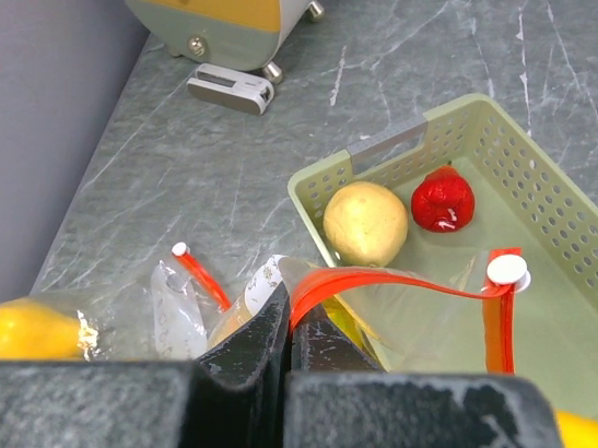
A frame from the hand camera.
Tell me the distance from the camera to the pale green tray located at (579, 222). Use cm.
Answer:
34 cm
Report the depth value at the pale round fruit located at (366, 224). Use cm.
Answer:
36 cm
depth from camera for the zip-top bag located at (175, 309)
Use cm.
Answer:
42 cm
